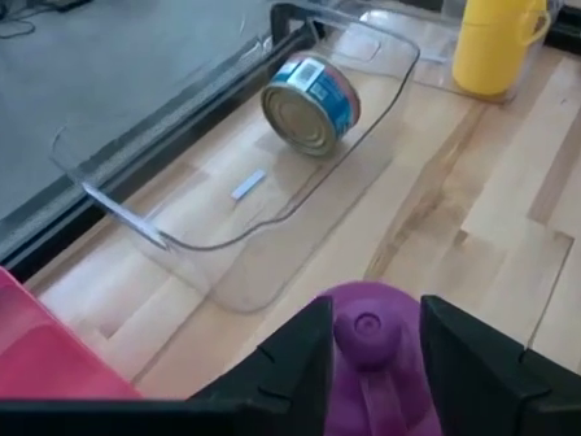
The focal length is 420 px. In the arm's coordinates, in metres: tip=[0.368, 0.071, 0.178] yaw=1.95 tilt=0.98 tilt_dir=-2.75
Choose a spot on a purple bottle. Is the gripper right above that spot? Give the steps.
Purple bottle: at (381, 419)
Where the gripper would land: (379, 313)
Gap right in the picture ≈ 0.000 m
Gap up in the picture ≈ -0.025 m
Picture right, in the arm's axes = (cos(yaw), sin(yaw)) = (cos(1.95), sin(1.95)) = (-0.370, 0.929)
Picture up, in the arm's axes = (-sin(yaw), cos(yaw)) = (-0.929, -0.370)
Move = gap right * picture right + gap up * picture up = 0.000 * (-0.370, 0.929) + (-0.025) * (-0.929, -0.370) = (0.023, 0.009) m
New position = tip + move = (0.368, 0.071) + (0.023, 0.009) = (0.391, 0.080) m
Length of the move = sqrt(0.023^2 + 0.009^2) = 0.025 m
Lined up (within 0.02 m)? 0.025 >= 0.02, so no
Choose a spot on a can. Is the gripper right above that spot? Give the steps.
Can: at (309, 95)
Where the gripper would land: (379, 313)
Gap right in the picture ≈ -0.039 m
Gap up in the picture ≈ 0.249 m
Picture right, in the arm's axes = (cos(yaw), sin(yaw)) = (cos(1.95), sin(1.95)) = (-0.370, 0.929)
Picture up, in the arm's axes = (-sin(yaw), cos(yaw)) = (-0.929, -0.370)
Move = gap right * picture right + gap up * picture up = -0.039 * (-0.370, 0.929) + 0.249 * (-0.929, -0.370) = (-0.217, -0.128) m
New position = tip + move = (0.368, 0.071) + (-0.217, -0.128) = (0.151, -0.057) m
Length of the move = sqrt((-0.217)^2 + (-0.128)^2) = 0.252 m
Lined up (within 0.02 m)? 0.252 >= 0.02, so no
